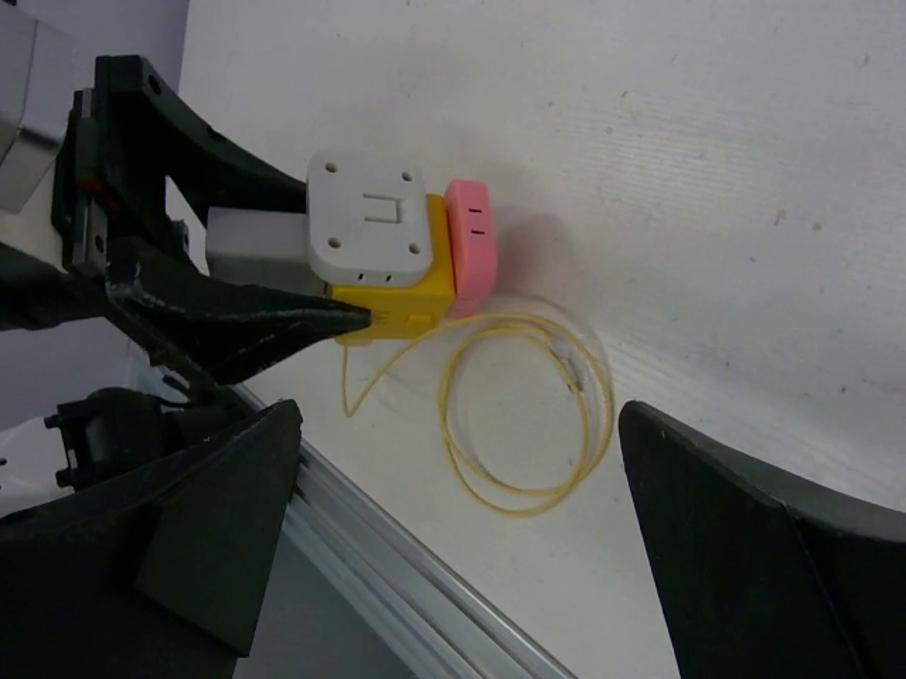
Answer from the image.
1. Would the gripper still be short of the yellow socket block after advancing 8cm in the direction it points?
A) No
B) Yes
B
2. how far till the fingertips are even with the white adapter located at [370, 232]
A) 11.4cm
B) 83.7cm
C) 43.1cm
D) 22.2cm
A
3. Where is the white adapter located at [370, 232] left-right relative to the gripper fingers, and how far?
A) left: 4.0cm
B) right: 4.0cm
A
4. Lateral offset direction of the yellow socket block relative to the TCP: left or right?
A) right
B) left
B
